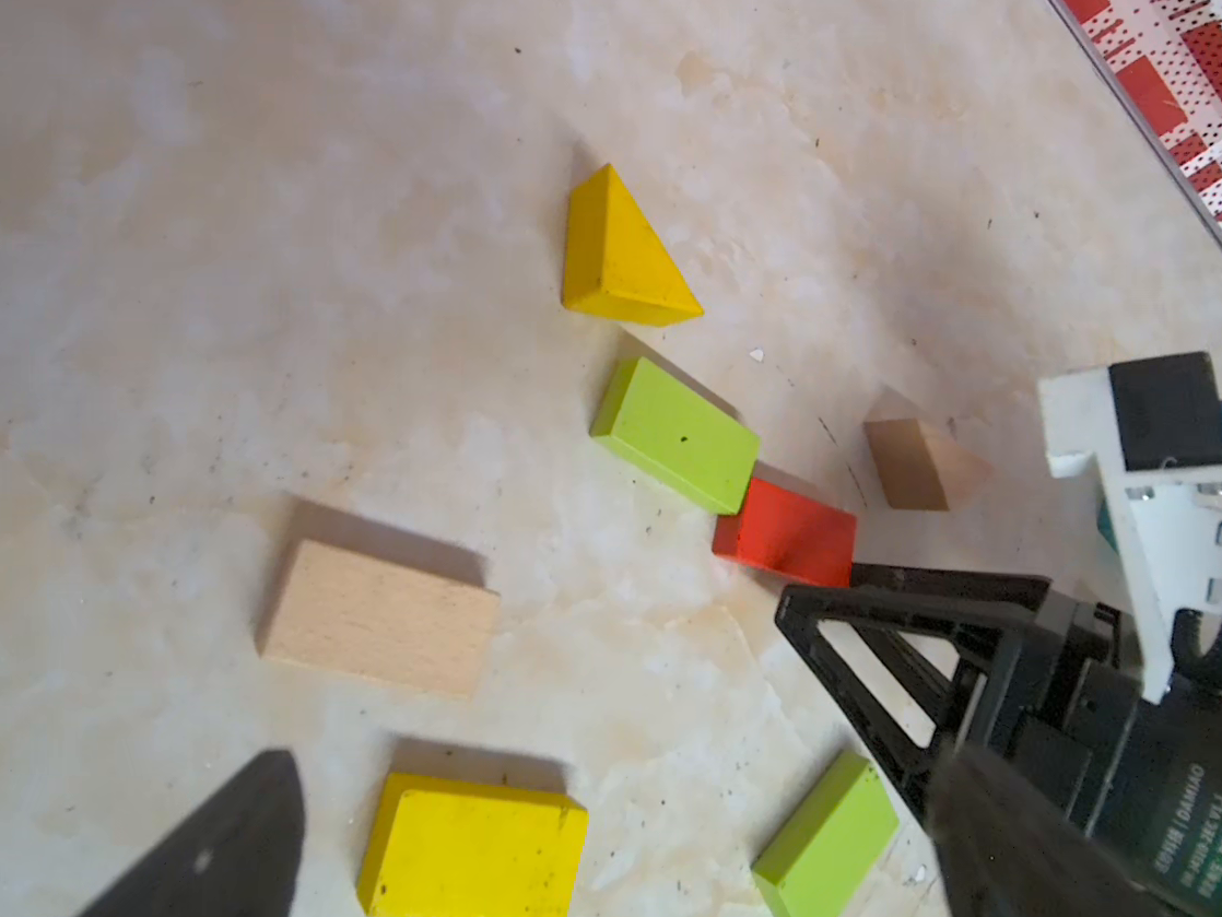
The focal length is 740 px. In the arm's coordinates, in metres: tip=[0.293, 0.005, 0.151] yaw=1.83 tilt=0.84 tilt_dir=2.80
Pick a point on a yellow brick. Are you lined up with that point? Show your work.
Yellow brick: pixel (471, 854)
Going straight down, the gripper lands at: (372, 655)
Error right in the picture ≈ 0.031 m
Error up in the picture ≈ -0.053 m
Picture right, in the arm's axes = (cos(yaw), sin(yaw)) = (cos(1.83), sin(1.83)) = (-0.256, 0.967)
Picture up, in the arm's axes = (-sin(yaw), cos(yaw)) = (-0.967, -0.256)
Move = error right * picture right + error up * picture up = 0.031 * (-0.256, 0.967) + (-0.053) * (-0.967, -0.256) = (0.043, 0.044) m
Target = tip + move = (0.293, 0.005) + (0.043, 0.044) = (0.336, 0.049) m
Distance to move = sqrt(0.043^2 + 0.044^2) = 0.062 m
Lined up (within 0.02 m)? 0.062 >= 0.02, so no
